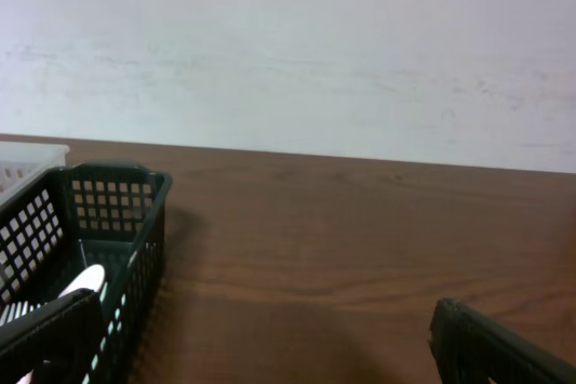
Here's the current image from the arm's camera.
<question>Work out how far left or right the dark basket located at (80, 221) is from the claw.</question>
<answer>Left 19.4 cm</answer>
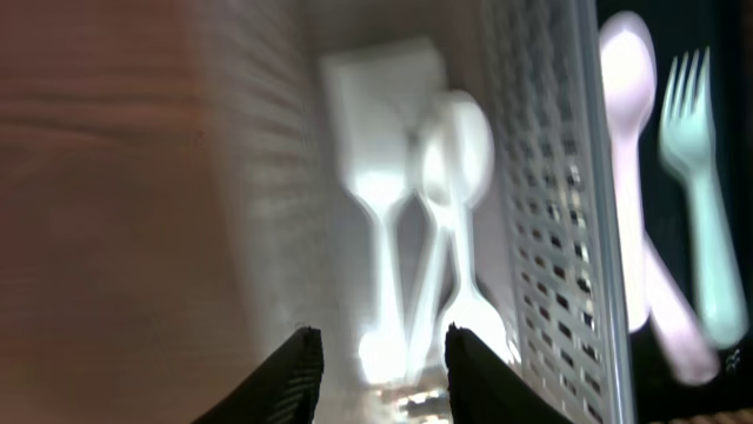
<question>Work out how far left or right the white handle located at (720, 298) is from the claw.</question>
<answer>Right 19.8 cm</answer>
